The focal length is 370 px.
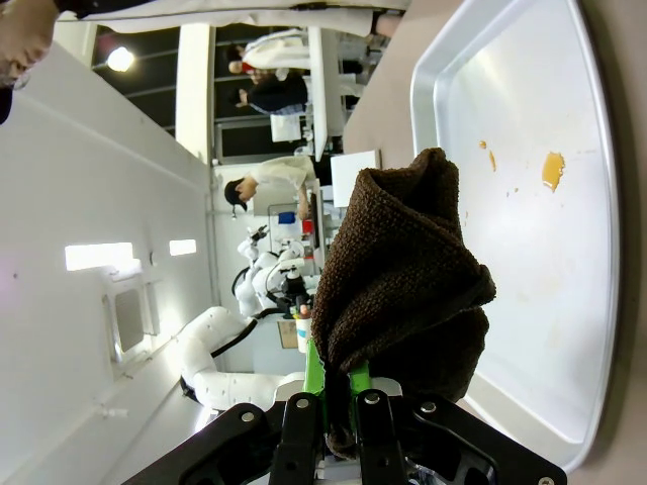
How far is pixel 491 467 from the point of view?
0.071m

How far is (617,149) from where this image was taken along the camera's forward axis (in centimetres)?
15.3

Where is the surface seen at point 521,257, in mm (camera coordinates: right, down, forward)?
(159, 6, 269)

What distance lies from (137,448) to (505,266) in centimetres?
332.8

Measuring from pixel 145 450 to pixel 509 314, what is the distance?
3435 millimetres

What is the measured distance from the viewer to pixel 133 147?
322.0 cm

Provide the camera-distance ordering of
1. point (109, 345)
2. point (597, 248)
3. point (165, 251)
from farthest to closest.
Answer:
point (165, 251)
point (109, 345)
point (597, 248)

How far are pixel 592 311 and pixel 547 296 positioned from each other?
0.167 ft

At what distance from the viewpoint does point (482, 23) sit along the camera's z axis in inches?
10.32

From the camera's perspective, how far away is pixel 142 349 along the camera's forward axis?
122.49 inches

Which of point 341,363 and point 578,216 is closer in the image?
point 341,363

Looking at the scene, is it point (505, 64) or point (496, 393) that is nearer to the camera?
point (505, 64)

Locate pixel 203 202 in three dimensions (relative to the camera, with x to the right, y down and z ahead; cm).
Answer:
(-188.1, -73.0, 554.8)

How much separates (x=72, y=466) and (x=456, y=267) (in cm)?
266.9

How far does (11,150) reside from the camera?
4.919ft

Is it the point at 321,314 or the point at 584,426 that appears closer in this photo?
the point at 321,314

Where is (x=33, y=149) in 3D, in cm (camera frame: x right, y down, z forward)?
(-179.4, -62.0, 171.6)

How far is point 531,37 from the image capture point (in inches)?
8.15

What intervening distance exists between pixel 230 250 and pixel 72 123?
3.751 meters

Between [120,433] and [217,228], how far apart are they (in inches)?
149.27

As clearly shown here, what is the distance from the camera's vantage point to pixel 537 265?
245 mm

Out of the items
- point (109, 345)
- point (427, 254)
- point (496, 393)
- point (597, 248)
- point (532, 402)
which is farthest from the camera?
point (109, 345)

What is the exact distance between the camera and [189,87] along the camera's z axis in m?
5.446
